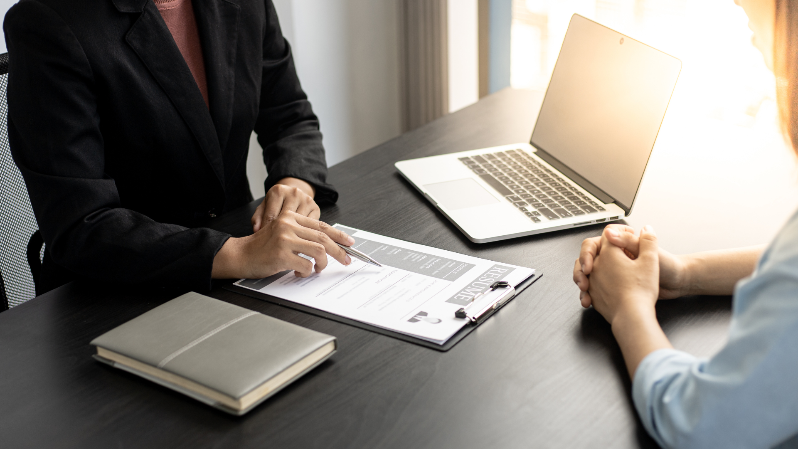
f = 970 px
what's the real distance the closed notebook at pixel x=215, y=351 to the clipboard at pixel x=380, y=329 18.8 cm.
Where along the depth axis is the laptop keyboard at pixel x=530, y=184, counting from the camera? 143.4 cm.
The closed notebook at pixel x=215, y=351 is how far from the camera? 100.4 cm.
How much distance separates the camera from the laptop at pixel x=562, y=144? 149.1 cm.
